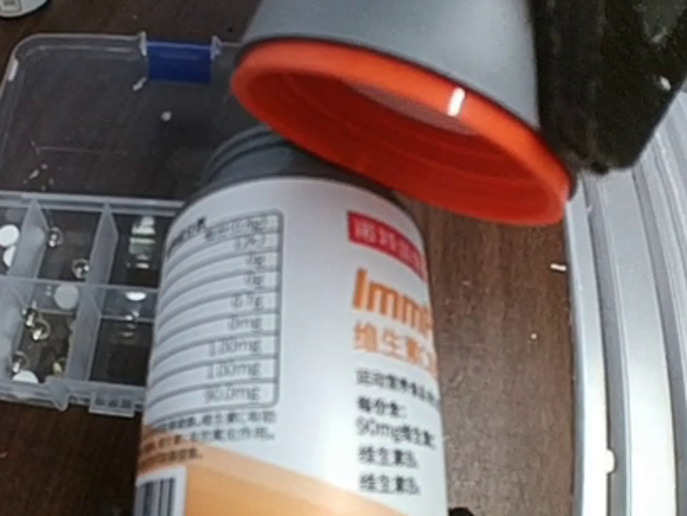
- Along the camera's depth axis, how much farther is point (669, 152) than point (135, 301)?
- around 9.4 cm
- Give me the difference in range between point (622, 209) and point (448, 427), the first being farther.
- around 6.3 cm
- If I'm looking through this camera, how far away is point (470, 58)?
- around 5.4 cm
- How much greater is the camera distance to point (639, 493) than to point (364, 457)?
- around 8.7 cm
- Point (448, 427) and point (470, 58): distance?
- around 13.1 cm
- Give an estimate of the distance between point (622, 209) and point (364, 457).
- around 20.0 cm
